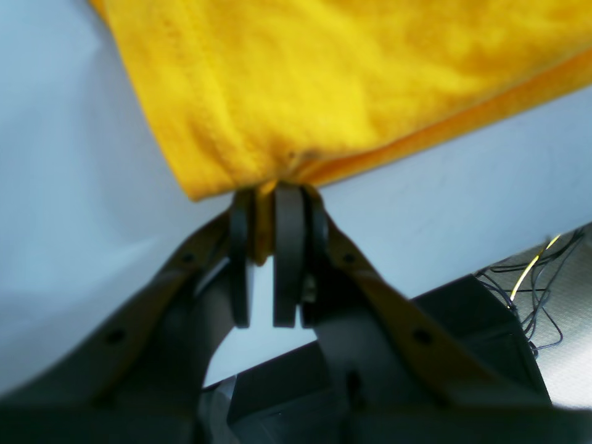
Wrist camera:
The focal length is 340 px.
Could you check if pixel (x=387, y=239) is closer to the camera than 0.21 m? Return a boolean.
Answer:
True
Could you check if pixel (x=371, y=138) is closer to the camera than 0.06 m? Return a boolean.
Answer:
False
Could you check if pixel (x=150, y=70) is closer to the camera than 0.05 m? Return a boolean.
Answer:
False
Could you check if pixel (x=420, y=44) is closer to the camera than 0.07 m? Return a boolean.
Answer:
False
